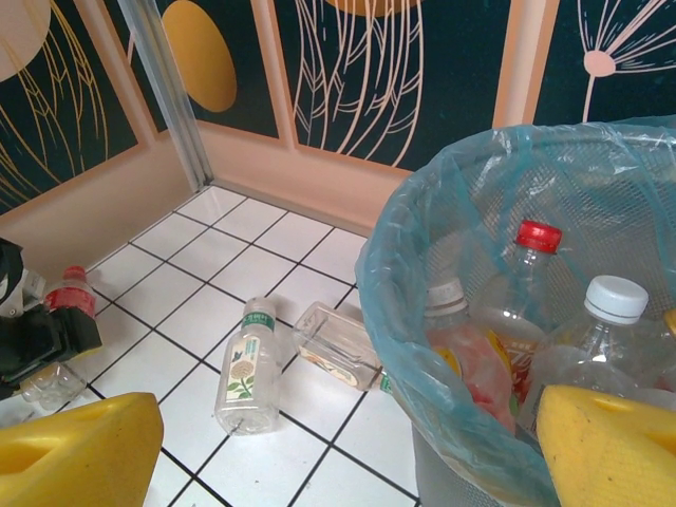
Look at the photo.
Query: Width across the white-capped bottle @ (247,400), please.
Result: 63 mm
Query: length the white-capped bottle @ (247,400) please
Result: 159 mm
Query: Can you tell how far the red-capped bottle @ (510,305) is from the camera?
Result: 337 mm
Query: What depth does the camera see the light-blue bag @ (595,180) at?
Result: 297 mm
